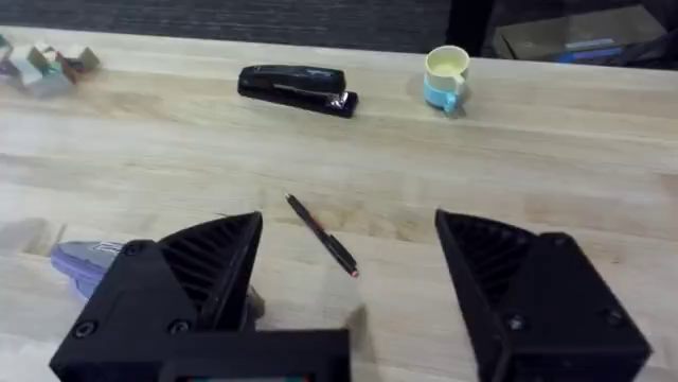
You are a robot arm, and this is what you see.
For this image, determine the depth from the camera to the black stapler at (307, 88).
21.4 inches
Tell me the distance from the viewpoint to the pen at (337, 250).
17.9 inches
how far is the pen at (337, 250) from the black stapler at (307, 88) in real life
9.3 inches
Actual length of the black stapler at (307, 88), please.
6.9 inches
